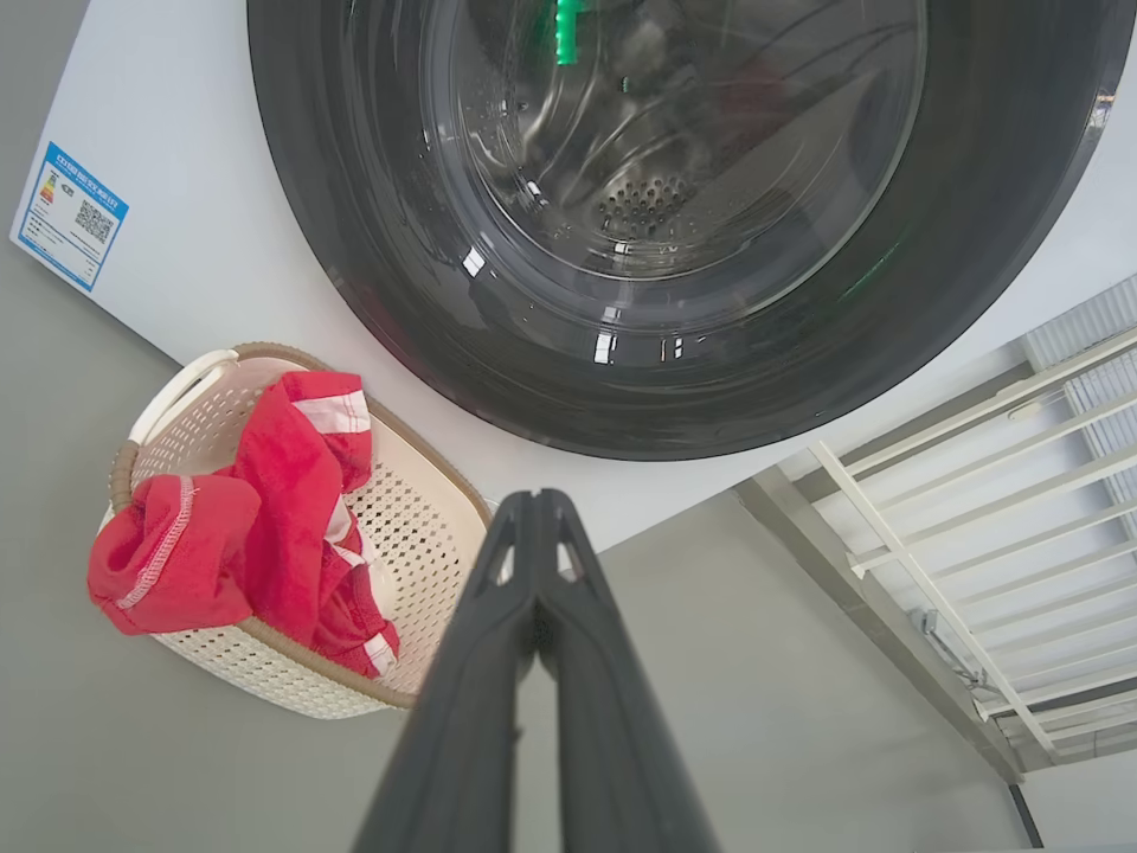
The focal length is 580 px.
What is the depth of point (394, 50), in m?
0.349
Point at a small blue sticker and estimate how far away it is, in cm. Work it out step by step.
Location: (74, 217)
Endpoints: (31, 199), (115, 237)
Size in pixels = √((115 − 31)² + (237 − 199)²) = 92 px
True size ≈ 7.7 cm
Depth = focal length × true size ÷ size in pixels = 580 × 7.7 ÷ 92 = 48.5 cm
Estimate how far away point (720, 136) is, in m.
0.376
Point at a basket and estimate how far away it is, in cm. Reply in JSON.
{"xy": [421, 511], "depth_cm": 59.1}
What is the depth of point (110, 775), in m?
0.377
